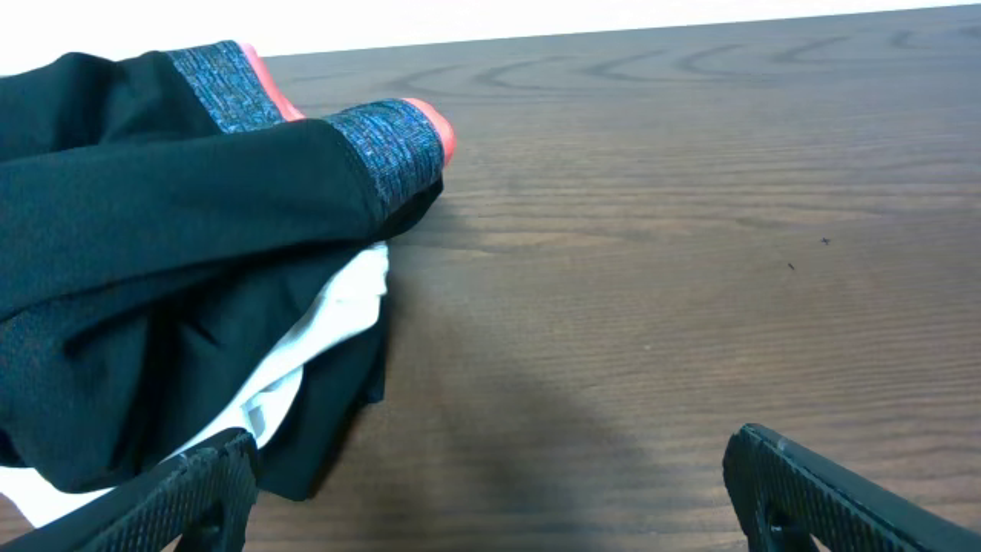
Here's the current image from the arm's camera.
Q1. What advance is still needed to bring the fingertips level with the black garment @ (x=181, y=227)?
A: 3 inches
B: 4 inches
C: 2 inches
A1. A: 3 inches

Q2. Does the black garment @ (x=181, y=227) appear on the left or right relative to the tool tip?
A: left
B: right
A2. A: left

